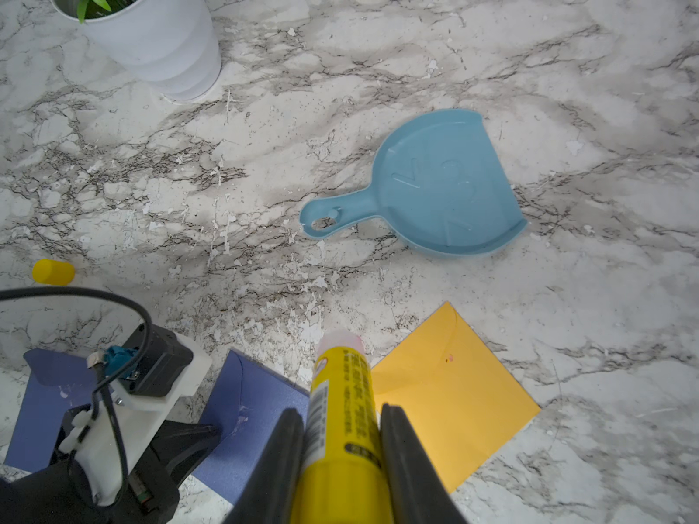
the blue envelope at 252,405 vs the glue stick at 342,376 farther ... The blue envelope.
camera-nearest of the yellow cap at 53,271 and the yellow envelope at 449,398 ... The yellow envelope.
the blue envelope at 252,405 → the yellow cap at 53,271 length ... 26 cm.
d_depth(the light-blue dustpan at 436,186, pixel 126,442) ... 14 cm.
